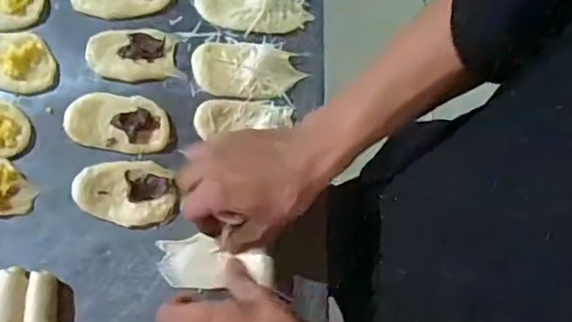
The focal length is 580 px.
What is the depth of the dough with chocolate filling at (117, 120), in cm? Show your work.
Opposite edges: (63, 119), (172, 130)
True size ≈ 10.3 cm
Apparent size = √((172 − 63)² + (130 − 119)²) = 110 px
Depth = focal length × true size ÷ apparent size = 580 × 10.3 ÷ 110 = 54.3 cm
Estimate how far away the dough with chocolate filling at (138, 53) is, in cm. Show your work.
Opposite edges: (84, 56), (175, 56)
True size ≈ 8.8 cm
Apparent size = 175 − 84 = 91 px
Depth = focal length × true size ÷ apparent size = 580 × 8.8 ÷ 91 = 56.1 cm
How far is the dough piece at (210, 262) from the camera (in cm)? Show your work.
Opposite edges: (158, 268), (273, 260)
True size ≈ 10.5 cm
Apparent size = √((273 − 158)² + (268 − 260)²) = 115 px
Depth = focal length × true size ÷ apparent size = 580 × 10.5 ÷ 115 = 53.0 cm
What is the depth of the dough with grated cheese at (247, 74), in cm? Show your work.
Opposite edges: (191, 67), (304, 74)
True size ≈ 10.8 cm
Apparent size = √((304 − 191)² + (74 − 67)²) = 113 px
Depth = focal length × true size ÷ apparent size = 580 × 10.8 ÷ 113 = 55.4 cm
